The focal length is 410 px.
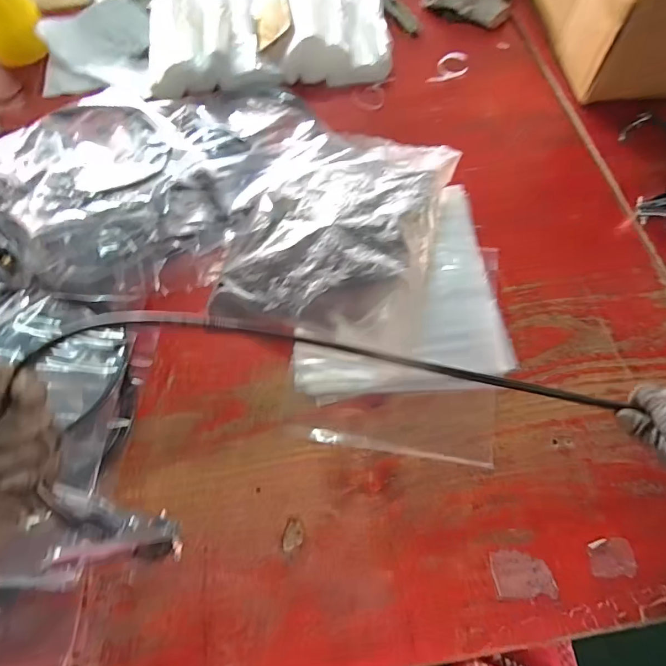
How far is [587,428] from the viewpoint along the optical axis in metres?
0.491

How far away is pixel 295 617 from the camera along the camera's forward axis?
1.387ft

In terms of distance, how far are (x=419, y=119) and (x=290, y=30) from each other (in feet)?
0.897

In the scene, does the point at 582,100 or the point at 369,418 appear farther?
the point at 582,100

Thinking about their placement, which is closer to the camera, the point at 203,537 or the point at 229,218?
the point at 203,537

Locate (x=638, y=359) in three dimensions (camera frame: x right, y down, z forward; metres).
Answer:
(0.391, 0.034, 0.530)

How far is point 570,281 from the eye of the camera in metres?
0.583

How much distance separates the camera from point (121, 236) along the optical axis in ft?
1.794

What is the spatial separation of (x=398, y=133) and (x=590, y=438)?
21.15 inches

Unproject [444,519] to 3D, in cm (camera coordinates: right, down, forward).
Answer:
(12.2, 20.2, 45.6)

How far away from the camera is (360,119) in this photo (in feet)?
2.325

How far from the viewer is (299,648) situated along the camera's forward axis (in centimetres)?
41.0

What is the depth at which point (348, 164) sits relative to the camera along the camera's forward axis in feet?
2.011

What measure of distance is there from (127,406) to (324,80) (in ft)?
2.075

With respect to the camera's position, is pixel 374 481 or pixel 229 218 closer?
pixel 374 481

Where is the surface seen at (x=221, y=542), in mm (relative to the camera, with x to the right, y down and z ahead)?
(-121, 226, 456)

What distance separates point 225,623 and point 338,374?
0.924 ft

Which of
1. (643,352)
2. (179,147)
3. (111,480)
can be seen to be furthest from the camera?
(179,147)

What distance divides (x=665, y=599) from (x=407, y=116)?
0.727 m

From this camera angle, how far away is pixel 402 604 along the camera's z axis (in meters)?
0.424

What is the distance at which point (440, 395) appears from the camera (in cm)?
51.0

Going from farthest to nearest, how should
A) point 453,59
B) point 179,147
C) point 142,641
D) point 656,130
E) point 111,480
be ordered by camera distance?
point 453,59 → point 656,130 → point 179,147 → point 111,480 → point 142,641

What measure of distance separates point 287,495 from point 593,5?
86.9 centimetres
